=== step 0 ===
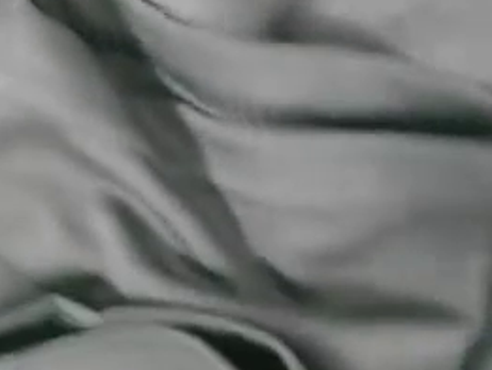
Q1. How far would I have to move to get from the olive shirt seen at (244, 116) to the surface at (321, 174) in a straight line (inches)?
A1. 0.8

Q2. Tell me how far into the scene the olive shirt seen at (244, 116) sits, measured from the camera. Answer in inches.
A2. 7.0

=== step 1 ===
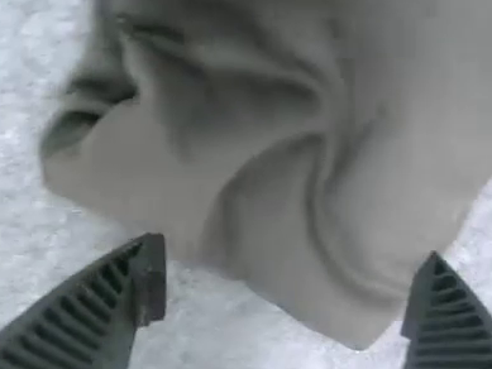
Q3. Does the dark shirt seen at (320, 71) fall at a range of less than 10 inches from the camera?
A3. Yes

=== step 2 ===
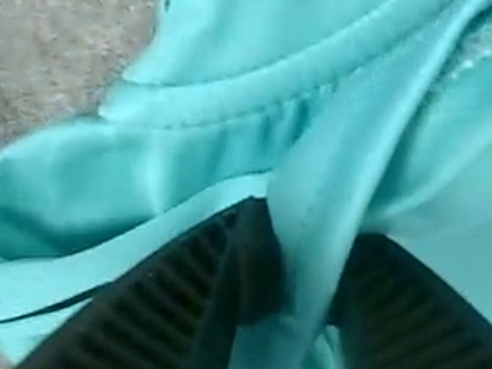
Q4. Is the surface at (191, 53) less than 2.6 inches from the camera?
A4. No

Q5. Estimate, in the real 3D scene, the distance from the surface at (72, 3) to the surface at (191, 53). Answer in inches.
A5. 1.2

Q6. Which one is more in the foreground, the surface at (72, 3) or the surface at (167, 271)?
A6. surface at (167, 271)

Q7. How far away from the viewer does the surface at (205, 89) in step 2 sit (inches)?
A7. 5.6

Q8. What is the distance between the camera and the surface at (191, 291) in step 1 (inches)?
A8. 8.9

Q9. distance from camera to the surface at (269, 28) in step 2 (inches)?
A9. 5.4

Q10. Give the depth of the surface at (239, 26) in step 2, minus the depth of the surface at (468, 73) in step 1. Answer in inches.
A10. -2.2

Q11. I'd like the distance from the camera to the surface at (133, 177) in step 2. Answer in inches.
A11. 5.9

